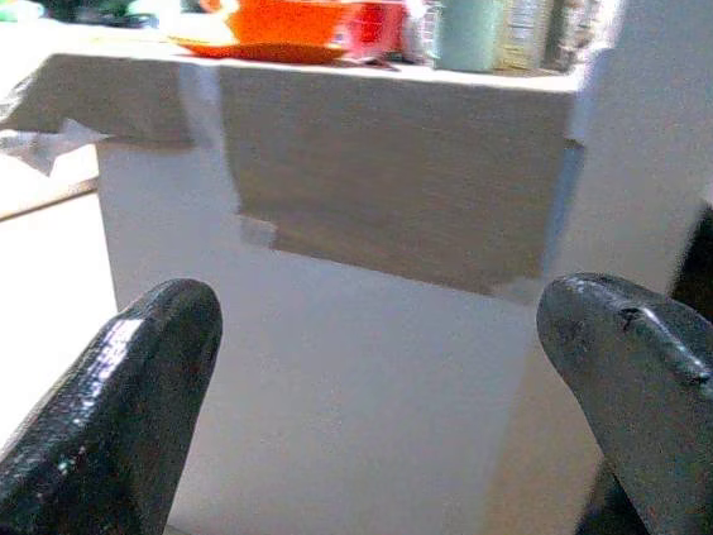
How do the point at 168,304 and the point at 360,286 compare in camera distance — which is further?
the point at 360,286

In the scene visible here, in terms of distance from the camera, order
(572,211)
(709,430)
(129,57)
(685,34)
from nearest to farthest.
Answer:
1. (709,430)
2. (685,34)
3. (572,211)
4. (129,57)

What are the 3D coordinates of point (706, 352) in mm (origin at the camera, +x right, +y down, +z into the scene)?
(46, 11, 69)

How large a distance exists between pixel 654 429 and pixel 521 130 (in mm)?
385

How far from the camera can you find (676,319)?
7.6 centimetres

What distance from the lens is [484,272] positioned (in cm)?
48.4

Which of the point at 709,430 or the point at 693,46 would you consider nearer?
the point at 709,430

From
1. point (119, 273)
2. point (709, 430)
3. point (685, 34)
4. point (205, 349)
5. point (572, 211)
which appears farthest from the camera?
point (119, 273)

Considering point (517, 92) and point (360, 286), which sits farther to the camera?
point (360, 286)

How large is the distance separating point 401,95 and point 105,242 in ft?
1.459

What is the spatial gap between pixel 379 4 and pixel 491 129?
0.434m

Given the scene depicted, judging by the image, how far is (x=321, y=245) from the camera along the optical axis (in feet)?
1.780

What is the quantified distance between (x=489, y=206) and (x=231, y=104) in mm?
272

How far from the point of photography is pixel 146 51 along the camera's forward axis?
556 mm

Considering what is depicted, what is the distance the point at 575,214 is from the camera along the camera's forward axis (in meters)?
0.435

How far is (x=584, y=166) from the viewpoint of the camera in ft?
1.373

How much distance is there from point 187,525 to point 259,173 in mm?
669

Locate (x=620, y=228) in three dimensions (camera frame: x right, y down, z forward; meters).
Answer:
(0.217, -0.033, 0.428)

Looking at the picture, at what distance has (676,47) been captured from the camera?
1.204 ft

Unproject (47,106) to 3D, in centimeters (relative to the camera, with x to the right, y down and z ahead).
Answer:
(-35.7, -18.6, 57.6)

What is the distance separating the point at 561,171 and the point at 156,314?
1.338 ft

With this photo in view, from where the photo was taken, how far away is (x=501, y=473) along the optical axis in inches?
22.55

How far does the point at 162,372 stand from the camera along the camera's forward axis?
0.073 m
